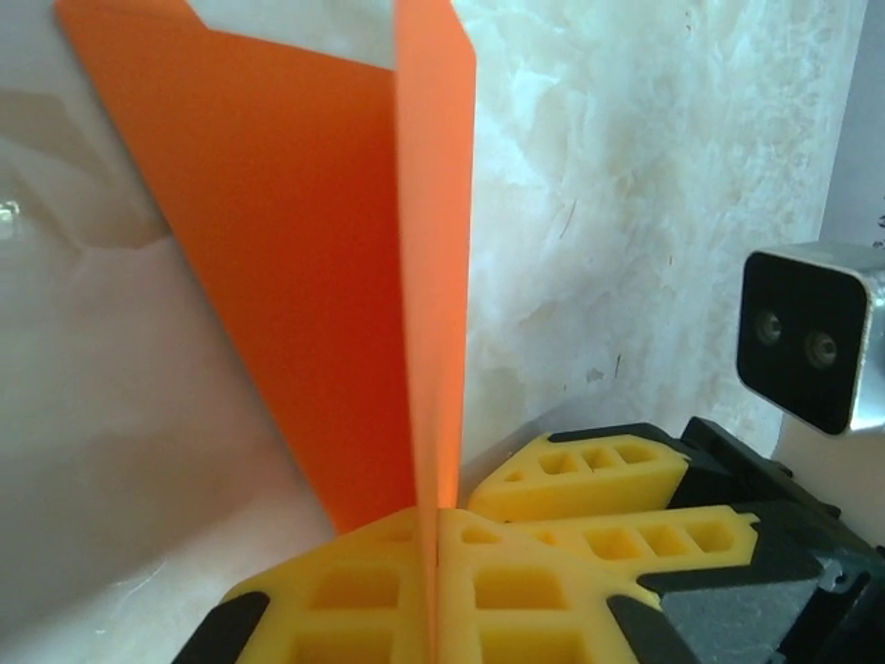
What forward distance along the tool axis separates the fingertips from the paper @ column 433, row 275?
Approx. 4.6 centimetres
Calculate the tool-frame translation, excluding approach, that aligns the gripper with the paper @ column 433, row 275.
0.1 centimetres to the left, then 3.1 centimetres up
